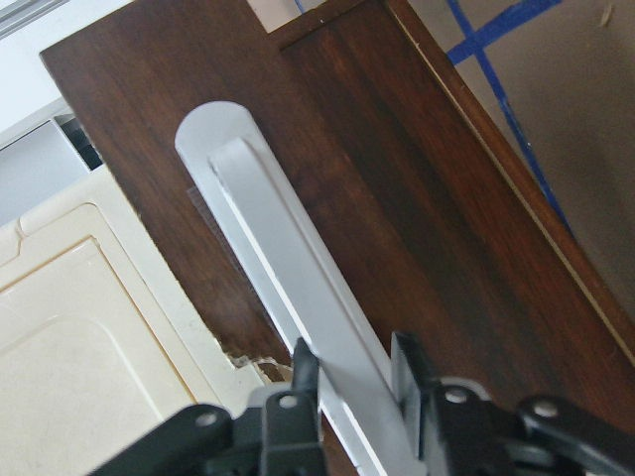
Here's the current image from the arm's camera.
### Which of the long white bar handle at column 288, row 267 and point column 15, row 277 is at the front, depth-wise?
In this photo, of the long white bar handle at column 288, row 267 and point column 15, row 277, the one closer to the camera is the long white bar handle at column 288, row 267.

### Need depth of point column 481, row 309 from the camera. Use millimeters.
The camera is separated from point column 481, row 309 by 281 mm.

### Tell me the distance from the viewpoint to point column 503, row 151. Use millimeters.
Relative to the camera, point column 503, row 151 sits at a depth of 290 mm.

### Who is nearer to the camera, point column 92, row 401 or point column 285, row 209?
Between point column 92, row 401 and point column 285, row 209, the lens is nearest to point column 285, row 209.

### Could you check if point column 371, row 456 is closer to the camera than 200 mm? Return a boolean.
true

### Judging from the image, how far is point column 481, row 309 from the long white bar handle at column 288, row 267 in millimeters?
In the real scene, point column 481, row 309 and the long white bar handle at column 288, row 267 are separated by 187 mm, point to point.

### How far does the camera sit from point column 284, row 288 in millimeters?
From where the picture was taken, point column 284, row 288 is about 132 mm away.

